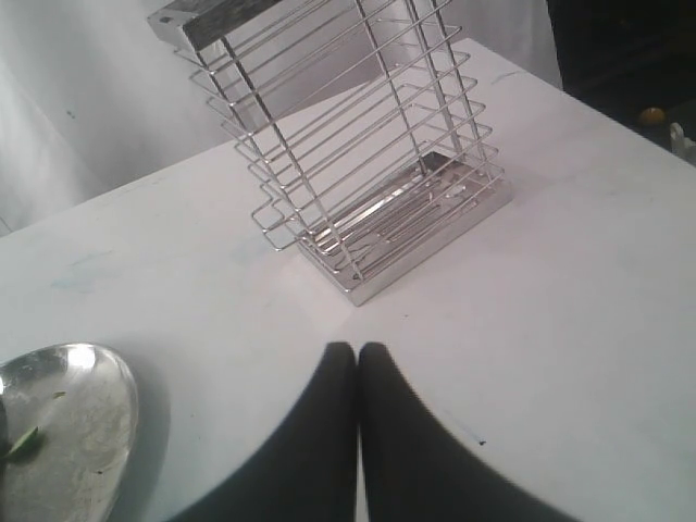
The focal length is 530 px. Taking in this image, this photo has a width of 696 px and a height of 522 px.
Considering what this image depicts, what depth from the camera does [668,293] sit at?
31.5cm

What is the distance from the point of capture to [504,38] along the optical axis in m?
0.808

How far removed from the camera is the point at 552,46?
838 mm

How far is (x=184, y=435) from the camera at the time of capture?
1.171ft

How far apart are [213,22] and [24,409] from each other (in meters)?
0.332

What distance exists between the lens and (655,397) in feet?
0.890

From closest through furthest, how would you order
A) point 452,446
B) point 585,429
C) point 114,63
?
point 452,446
point 585,429
point 114,63

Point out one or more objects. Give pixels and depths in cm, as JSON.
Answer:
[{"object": "holder", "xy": [359, 163], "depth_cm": 56.3}]

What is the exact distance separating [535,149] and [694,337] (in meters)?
0.226

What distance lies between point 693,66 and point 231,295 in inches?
75.47

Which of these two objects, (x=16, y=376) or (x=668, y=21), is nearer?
(x=16, y=376)

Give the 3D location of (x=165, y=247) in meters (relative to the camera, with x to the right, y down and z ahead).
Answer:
(-0.192, 0.010, 0.569)

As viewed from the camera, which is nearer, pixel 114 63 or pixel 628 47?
pixel 114 63

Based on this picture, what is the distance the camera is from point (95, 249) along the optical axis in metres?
0.621

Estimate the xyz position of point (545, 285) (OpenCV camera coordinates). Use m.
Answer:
(0.129, 0.031, 0.351)

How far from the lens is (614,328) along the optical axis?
0.309 m

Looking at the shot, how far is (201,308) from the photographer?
0.462 meters

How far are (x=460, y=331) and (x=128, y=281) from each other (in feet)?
1.146
